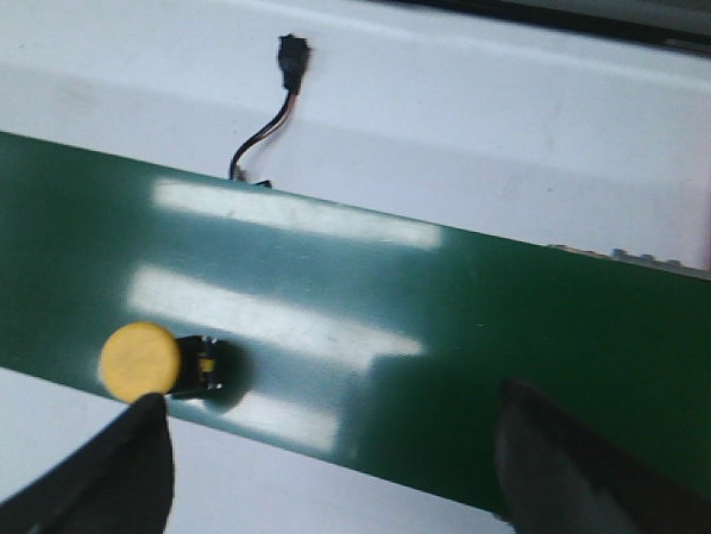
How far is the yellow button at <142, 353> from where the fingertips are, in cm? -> about 18.2 centimeters
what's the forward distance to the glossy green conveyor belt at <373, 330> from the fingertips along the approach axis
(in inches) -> about 7.9 inches
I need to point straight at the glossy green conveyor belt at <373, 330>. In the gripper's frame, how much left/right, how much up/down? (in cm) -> 2.2 centimeters right, 7.6 centimeters down
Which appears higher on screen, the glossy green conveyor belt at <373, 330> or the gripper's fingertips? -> the glossy green conveyor belt at <373, 330>
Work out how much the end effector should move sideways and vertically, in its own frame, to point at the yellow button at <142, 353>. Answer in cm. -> 9.1 centimeters left, 6.2 centimeters down
